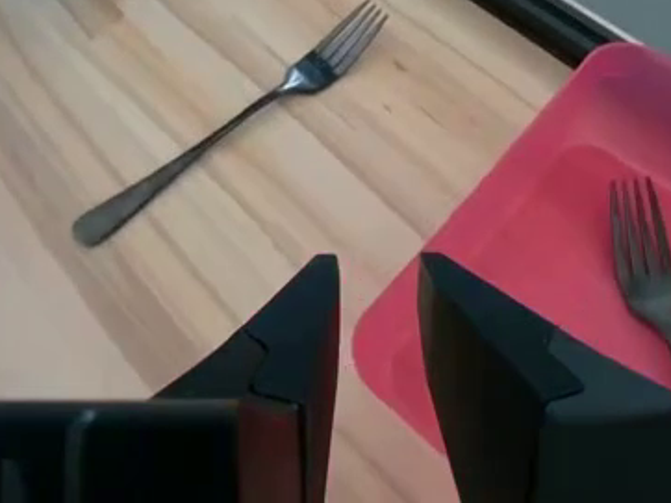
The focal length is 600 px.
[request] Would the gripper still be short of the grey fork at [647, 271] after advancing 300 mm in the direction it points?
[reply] No.
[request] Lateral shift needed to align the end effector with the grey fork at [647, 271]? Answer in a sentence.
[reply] The lateral offset of the grey fork at [647, 271] from the gripper fingertips is 13.5 cm right.
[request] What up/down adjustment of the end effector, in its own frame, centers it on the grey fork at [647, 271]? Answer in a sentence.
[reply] The TCP, moving up or down in the gripper's own frame to center on the grey fork at [647, 271], needs to go 8.2 cm down.
